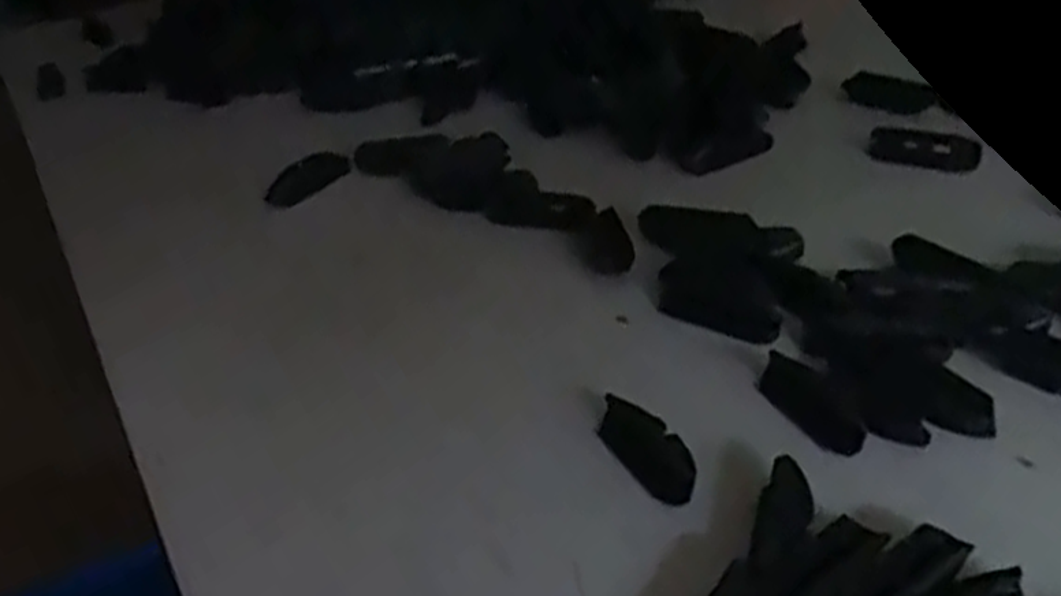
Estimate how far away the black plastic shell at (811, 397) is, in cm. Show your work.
Endpoints: (766, 364), (861, 448)
Real span ~ 6.0 cm
Span in the image = sqrt((861 - 766)**2 + (448 - 364)**2) = 127 px
Focal length ~ 1080 px
Distance from the camera = focal length * real span / span in the image = 1080 * 6.0 / 127 = 51.0 cm
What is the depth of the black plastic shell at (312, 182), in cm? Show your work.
Endpoints: (265, 202), (345, 156)
Real span ~ 6.4 cm
Span in the image = sqrt((345 - 265)**2 + (202 - 156)**2) = 92 px
Distance from the camera = focal length * real span / span in the image = 1080 * 6.4 / 92 = 75.1 cm
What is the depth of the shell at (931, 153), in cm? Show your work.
Endpoints: (868, 140), (980, 158)
Real span ~ 7.4 cm
Span in the image = sqrt((980 - 868)**2 + (158 - 140)**2) = 113 px
Distance from the camera = focal length * real span / span in the image = 1080 * 7.4 / 113 = 70.7 cm
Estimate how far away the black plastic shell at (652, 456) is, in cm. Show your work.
Endpoints: (605, 398), (694, 487)
Real span ~ 5.8 cm
Span in the image = sqrt((694 - 605)**2 + (487 - 398)**2) = 126 px
Distance from the camera = focal length * real span / span in the image = 1080 * 5.8 / 126 = 49.7 cm
